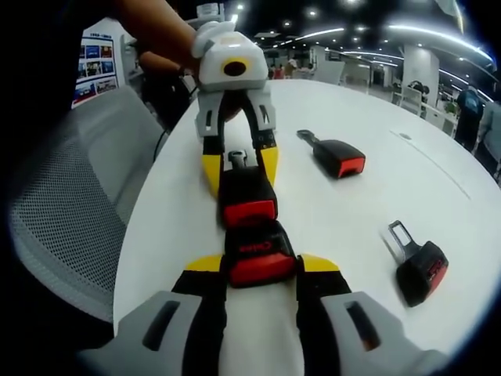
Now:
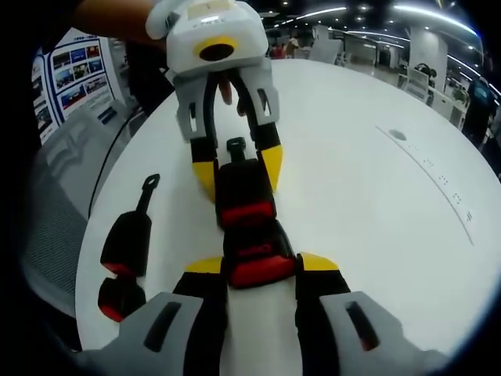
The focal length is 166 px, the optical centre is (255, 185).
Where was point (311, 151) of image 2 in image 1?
[357, 144]
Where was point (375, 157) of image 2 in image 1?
[393, 150]
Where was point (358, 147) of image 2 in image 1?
[382, 144]
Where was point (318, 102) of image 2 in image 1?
[344, 115]
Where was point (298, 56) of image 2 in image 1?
[296, 77]
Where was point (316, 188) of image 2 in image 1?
[370, 162]
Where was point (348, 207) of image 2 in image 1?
[390, 172]
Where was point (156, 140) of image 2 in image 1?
hidden
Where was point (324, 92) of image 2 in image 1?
[344, 109]
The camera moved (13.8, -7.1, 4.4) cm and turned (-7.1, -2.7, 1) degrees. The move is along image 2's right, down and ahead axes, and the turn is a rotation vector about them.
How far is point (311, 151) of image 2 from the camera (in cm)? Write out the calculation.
Same point in image 1: (357, 144)
Lens distortion: too large to triangulate
Depth ≈ 21.2 cm
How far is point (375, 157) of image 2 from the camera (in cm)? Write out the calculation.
Same point in image 1: (393, 150)
Lens distortion: too large to triangulate
Depth ≈ 19.1 cm
